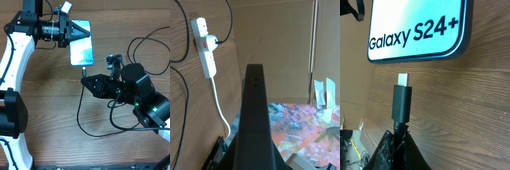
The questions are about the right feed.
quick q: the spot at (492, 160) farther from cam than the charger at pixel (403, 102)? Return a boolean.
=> true
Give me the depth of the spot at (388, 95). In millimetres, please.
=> 671 mm
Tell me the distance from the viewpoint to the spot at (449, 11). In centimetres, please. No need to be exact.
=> 7 cm
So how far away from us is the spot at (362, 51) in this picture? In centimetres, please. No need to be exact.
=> 81 cm
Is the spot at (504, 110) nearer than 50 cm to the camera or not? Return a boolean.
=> true
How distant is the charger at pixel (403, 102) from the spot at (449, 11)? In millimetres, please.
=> 51 mm
